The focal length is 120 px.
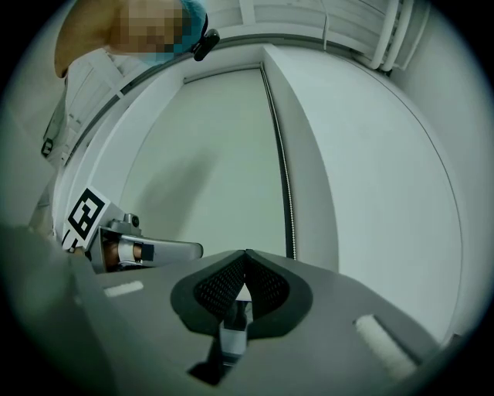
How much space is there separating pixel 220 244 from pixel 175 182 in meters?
0.301

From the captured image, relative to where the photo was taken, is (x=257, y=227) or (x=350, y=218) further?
(x=257, y=227)

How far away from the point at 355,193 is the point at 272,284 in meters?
0.169

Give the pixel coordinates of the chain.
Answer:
[288, 192]

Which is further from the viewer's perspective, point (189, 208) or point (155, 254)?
point (189, 208)

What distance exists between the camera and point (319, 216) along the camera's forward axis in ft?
0.637

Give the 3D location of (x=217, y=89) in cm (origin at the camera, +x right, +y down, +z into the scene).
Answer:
(-21.7, -74.8, 64.3)

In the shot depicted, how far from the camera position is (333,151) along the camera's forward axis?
163 millimetres

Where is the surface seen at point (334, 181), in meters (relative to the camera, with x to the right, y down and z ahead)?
(0.126, -0.021, 0.148)

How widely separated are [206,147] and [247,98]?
41.4cm

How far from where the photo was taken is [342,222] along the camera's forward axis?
128 mm

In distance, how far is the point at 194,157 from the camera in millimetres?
454

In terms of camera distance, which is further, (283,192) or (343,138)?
(283,192)

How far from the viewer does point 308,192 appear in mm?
246

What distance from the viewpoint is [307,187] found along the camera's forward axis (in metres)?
0.250

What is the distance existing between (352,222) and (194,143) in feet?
1.941

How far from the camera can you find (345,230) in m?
0.125

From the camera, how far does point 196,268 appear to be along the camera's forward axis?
0.069 metres
